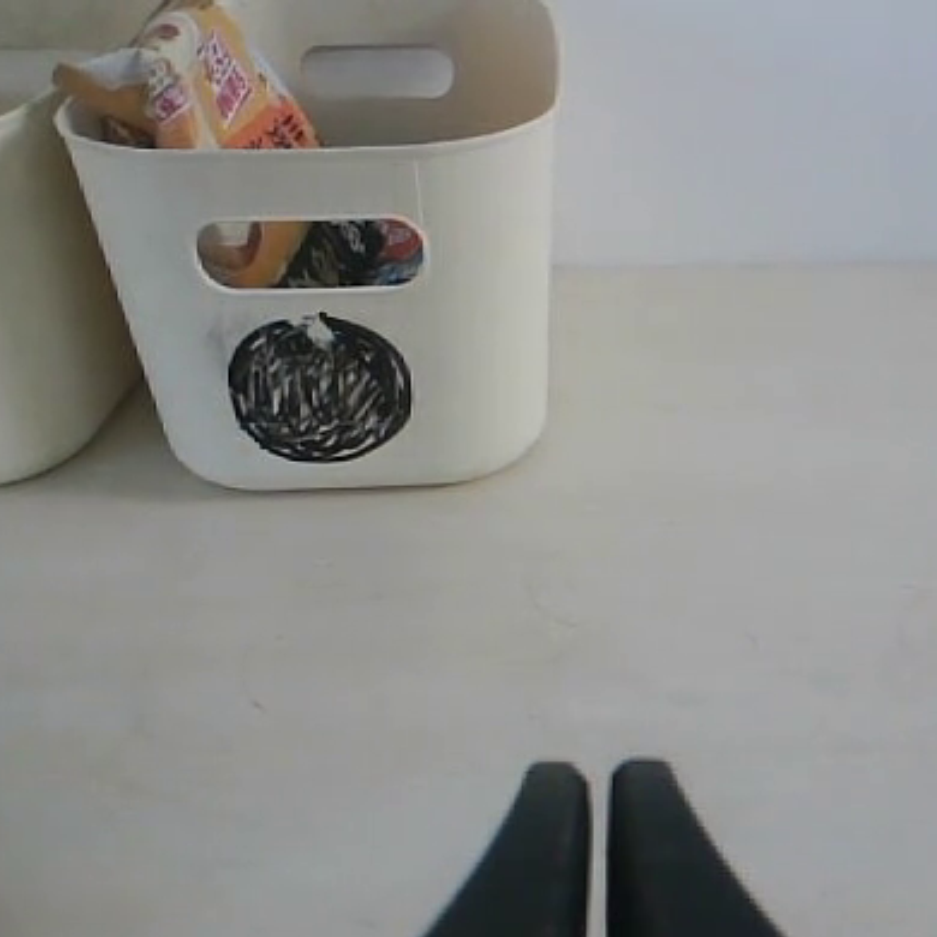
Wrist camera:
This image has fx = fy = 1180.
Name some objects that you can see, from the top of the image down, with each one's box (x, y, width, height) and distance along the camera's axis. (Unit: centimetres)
white plastic basket: [58, 0, 502, 490], 39.8 cm
orange snack bag: [55, 0, 265, 288], 43.9 cm

